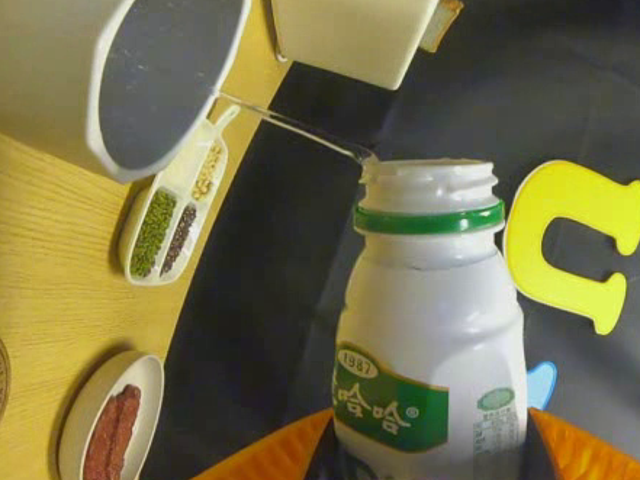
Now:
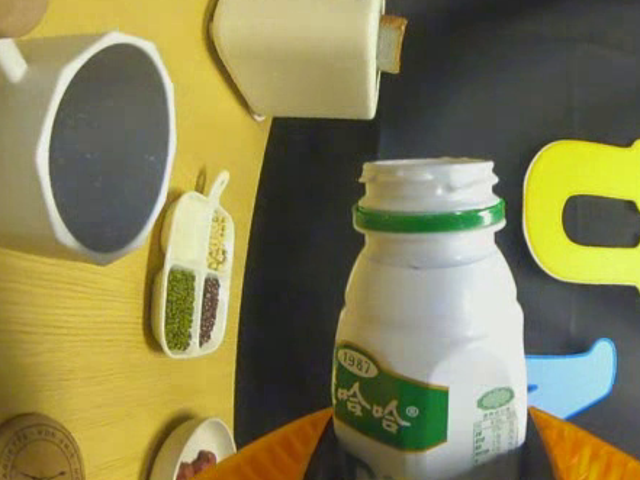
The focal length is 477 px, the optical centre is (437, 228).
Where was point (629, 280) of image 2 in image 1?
[588, 312]
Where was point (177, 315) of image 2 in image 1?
[148, 239]
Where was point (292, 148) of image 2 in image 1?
[302, 97]
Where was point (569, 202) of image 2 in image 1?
[554, 222]
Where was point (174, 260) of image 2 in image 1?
[163, 181]
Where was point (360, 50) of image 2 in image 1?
[413, 20]
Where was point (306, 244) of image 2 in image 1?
[285, 199]
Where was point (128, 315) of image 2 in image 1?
[100, 228]
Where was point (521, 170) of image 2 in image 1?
[517, 180]
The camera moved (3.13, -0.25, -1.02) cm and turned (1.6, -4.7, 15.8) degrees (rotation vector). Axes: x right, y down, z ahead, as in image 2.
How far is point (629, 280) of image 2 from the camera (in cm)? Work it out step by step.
Same point in image 1: (588, 312)
Lens distortion: too large to triangulate
Depth ≈ 90.8 cm
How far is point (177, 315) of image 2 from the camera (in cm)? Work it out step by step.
Same point in image 1: (148, 239)
Lens distortion: too large to triangulate
Depth ≈ 41.4 cm
